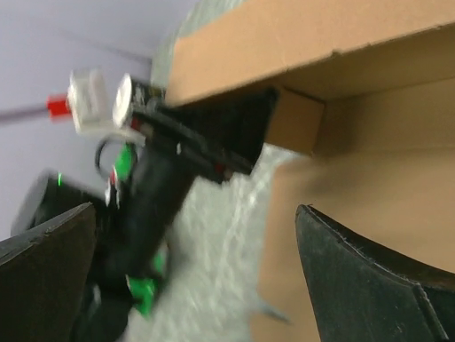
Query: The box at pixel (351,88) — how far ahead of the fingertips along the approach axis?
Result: About 186 millimetres, forward only.
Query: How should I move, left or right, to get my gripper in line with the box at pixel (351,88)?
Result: Going by the photo, right.
